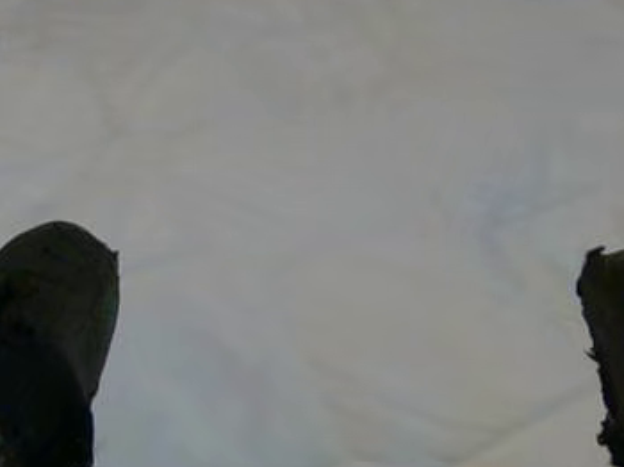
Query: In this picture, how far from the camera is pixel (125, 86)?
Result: roughly 0.459 metres
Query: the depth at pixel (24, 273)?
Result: roughly 0.085 metres
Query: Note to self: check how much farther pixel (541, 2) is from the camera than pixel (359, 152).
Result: roughly 0.119 metres
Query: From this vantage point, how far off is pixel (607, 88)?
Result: roughly 0.447 metres
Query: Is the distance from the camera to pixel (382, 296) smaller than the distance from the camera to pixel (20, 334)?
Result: nope
